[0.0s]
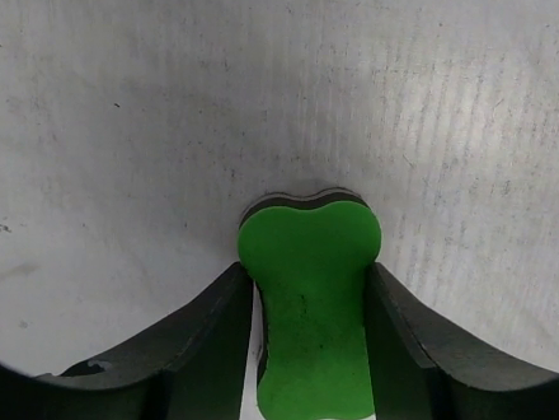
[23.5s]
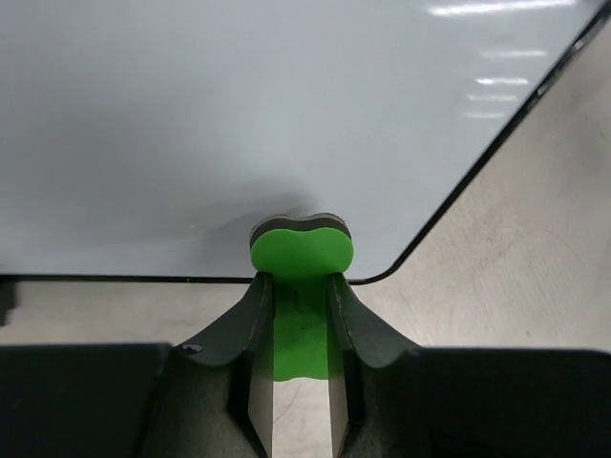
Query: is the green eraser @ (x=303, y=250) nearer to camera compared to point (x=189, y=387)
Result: No.
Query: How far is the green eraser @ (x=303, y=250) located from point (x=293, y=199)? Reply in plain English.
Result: The direct distance between the green eraser @ (x=303, y=250) and point (x=293, y=199) works out to 4.0 inches.
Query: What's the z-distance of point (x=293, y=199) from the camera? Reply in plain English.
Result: The camera sees point (x=293, y=199) at a depth of 8.9 inches.
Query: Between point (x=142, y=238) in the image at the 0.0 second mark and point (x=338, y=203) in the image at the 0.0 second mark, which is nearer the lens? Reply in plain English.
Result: Of point (x=338, y=203) in the image at the 0.0 second mark and point (x=142, y=238) in the image at the 0.0 second mark, the shallower in depth is point (x=338, y=203) in the image at the 0.0 second mark.
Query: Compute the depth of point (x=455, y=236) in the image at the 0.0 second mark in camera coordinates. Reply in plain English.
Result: Point (x=455, y=236) in the image at the 0.0 second mark has a depth from the camera of 6.0 inches.
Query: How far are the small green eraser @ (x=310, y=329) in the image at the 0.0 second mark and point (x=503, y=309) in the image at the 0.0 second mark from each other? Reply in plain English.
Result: The estimated distance from point (x=503, y=309) in the image at the 0.0 second mark to the small green eraser @ (x=310, y=329) in the image at the 0.0 second mark is 2.7 inches.
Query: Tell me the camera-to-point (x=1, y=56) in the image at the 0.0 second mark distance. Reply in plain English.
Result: The distance between the lens and point (x=1, y=56) in the image at the 0.0 second mark is 5.5 inches.
